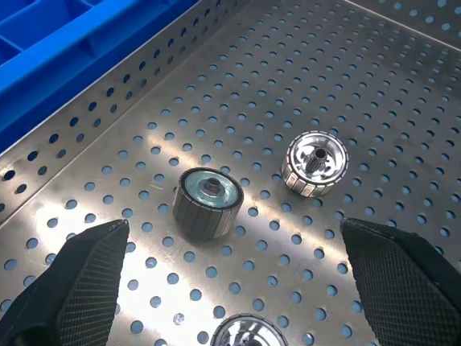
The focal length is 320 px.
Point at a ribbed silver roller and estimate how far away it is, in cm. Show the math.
Position in the image: (314, 164)
Endpoints: (300, 193), (329, 134)
Apparent size = √((329 - 300)² + (193 - 134)²) = 66 px
True size ≈ 4.5 cm
Depth = focal length · true size / apparent size = 320 · 4.5 / 66 = 21.8 cm
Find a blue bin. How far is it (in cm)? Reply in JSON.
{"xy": [22, 56], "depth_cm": 17.8}
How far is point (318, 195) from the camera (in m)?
0.23
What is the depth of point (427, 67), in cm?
31.5
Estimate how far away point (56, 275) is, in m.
0.07
